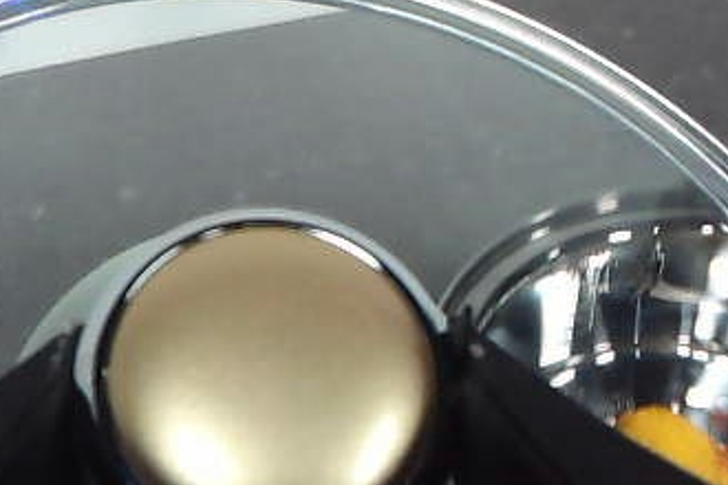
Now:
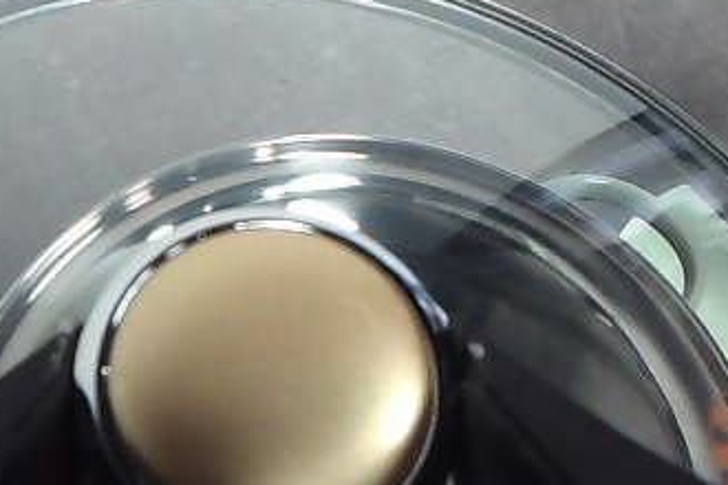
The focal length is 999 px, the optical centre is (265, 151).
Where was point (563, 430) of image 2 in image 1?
on the gripper
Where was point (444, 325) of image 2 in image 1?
on the gripper
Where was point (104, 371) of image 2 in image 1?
moved
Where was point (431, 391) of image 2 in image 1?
moved
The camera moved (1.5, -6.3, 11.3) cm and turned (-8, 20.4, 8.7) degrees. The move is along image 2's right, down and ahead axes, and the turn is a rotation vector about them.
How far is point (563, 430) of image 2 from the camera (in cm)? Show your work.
Match in image 1: it moves with the camera, so can't triangulate
Depth ≈ 9.8 cm
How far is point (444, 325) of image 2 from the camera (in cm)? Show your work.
Match in image 1: it moves with the camera, so can't triangulate
Depth ≈ 11.6 cm
